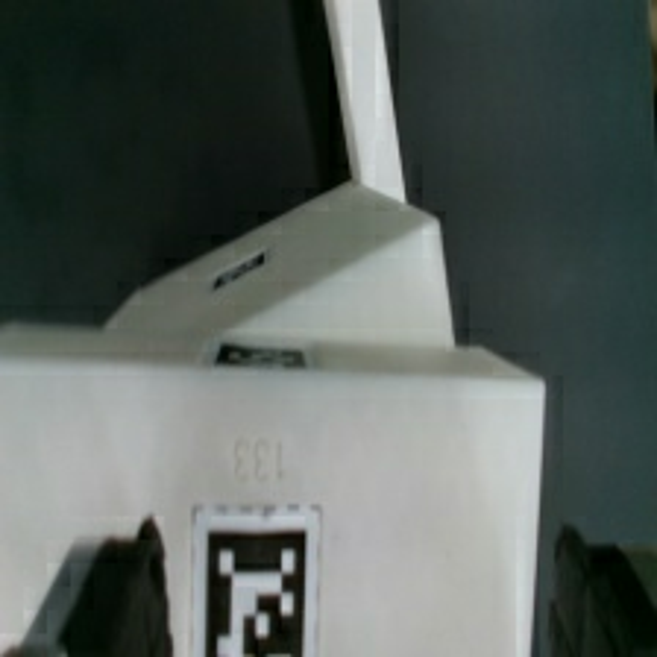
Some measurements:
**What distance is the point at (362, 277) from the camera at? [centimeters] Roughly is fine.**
~12 centimeters

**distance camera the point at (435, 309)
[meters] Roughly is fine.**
~0.13 meters

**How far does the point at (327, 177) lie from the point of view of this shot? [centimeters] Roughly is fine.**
~25 centimeters

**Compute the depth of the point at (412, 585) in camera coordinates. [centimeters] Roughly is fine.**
~10 centimeters

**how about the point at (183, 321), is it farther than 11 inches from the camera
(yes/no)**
No

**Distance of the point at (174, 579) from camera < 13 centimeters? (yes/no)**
Yes

